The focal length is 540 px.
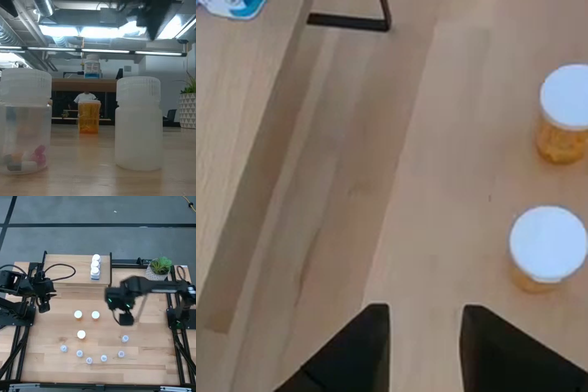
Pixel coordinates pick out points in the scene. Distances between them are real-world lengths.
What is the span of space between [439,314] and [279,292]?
122 millimetres

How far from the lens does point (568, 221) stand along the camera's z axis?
0.320 metres

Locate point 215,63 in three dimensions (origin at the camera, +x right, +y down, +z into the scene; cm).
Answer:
(-9.8, -7.3, 30.0)

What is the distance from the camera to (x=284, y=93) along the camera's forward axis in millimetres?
463

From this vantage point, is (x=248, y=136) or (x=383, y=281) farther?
(x=383, y=281)

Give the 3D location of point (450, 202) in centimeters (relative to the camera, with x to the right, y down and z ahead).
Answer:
(4.3, 0.6, 40.6)

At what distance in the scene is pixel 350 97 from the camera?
452 mm

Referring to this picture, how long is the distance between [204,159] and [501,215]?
0.708 ft

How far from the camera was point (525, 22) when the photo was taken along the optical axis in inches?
17.86

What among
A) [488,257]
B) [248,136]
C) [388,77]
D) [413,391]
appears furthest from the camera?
[388,77]

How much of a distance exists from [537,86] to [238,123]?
0.248m

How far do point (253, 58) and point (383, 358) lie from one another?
0.248m

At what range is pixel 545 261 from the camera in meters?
0.313

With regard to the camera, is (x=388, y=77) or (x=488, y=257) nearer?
(x=488, y=257)

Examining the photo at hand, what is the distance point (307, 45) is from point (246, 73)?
0.194 m

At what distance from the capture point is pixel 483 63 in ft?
1.462

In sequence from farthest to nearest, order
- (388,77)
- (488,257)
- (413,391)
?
(388,77) > (488,257) > (413,391)

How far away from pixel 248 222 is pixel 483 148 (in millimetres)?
194

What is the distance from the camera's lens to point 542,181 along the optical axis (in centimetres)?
40.2

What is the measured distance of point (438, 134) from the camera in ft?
1.405

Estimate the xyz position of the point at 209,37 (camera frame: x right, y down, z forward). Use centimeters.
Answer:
(-10.3, -8.9, 30.7)

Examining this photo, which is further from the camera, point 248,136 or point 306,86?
point 306,86

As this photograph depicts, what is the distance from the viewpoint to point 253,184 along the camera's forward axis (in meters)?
0.436
